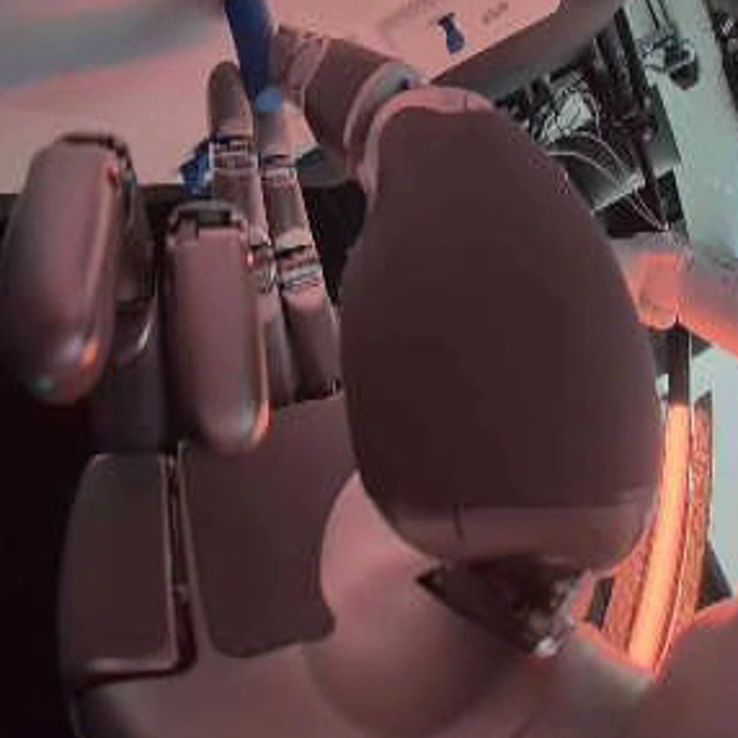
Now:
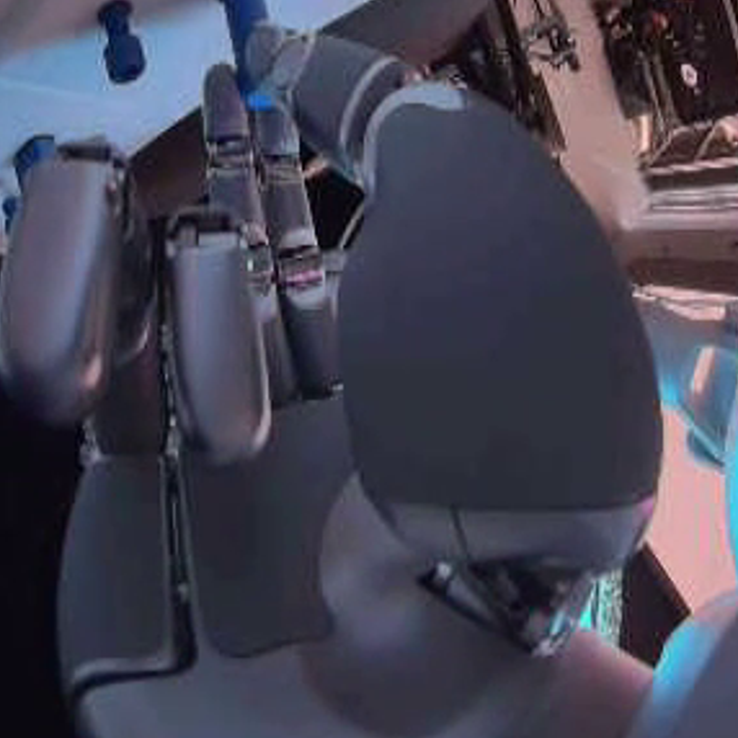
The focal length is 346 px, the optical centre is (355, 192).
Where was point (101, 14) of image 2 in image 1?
[441, 18]
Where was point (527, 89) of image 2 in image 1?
[644, 101]
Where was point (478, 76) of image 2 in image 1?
[602, 86]
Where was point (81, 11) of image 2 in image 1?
[434, 15]
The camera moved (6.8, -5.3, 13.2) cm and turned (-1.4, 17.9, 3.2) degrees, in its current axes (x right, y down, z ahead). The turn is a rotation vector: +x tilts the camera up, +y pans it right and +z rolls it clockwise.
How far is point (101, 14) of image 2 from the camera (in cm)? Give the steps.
Match in image 1: (441, 18)
Lens distortion: too large to triangulate
Estimated depth: about 9.2 cm
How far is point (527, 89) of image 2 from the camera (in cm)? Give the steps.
Match in image 1: (644, 101)
Lens distortion: too large to triangulate
Estimated depth: about 56.5 cm
